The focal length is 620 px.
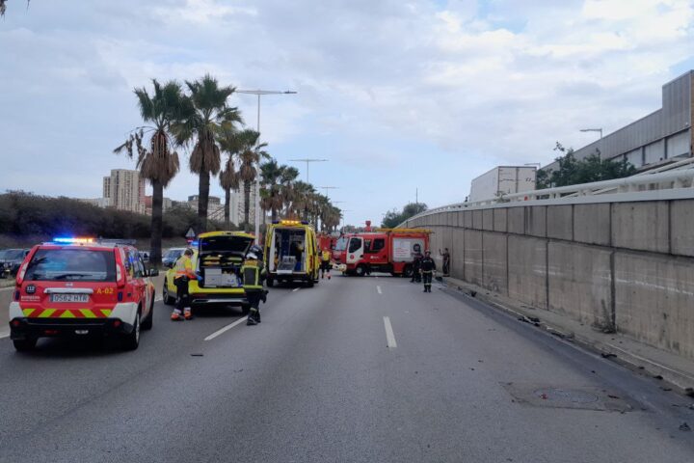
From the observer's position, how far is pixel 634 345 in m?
10.2

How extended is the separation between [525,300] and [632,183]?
7394 millimetres

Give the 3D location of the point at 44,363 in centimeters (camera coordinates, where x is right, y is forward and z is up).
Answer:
(-436, 890, -190)

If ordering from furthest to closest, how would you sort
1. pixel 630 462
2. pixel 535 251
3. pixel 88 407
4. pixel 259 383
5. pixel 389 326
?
1. pixel 535 251
2. pixel 389 326
3. pixel 259 383
4. pixel 88 407
5. pixel 630 462

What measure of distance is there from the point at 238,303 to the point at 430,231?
21.2 metres

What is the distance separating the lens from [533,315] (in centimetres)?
1488

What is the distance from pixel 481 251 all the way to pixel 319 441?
1993 cm

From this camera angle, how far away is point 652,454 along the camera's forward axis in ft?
17.7

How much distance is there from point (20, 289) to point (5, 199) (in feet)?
140

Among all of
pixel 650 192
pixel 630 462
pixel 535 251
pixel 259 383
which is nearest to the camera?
pixel 630 462

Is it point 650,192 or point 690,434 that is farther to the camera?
point 650,192

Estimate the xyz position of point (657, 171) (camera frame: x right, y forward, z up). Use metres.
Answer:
(7.61, 15.09, 1.47)

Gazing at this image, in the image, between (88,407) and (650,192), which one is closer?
(88,407)

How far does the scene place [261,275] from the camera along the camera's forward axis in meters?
13.9

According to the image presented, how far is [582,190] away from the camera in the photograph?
13.8 m

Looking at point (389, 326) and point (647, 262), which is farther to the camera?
point (389, 326)

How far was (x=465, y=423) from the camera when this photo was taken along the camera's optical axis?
6129 mm

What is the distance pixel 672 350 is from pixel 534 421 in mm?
4290

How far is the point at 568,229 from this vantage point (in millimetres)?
13992

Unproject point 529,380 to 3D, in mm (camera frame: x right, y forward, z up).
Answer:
(2451, 8273, -1998)

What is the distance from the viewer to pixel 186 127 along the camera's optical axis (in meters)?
29.4

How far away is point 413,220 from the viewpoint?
5622 centimetres

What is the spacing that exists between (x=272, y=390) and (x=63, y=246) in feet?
14.6
